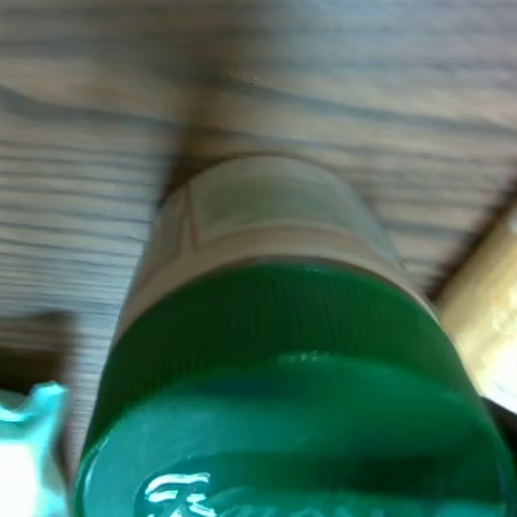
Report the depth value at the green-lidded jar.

around 6.6 centimeters

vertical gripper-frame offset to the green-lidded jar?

up: 2.3 centimeters

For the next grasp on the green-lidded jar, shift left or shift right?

right

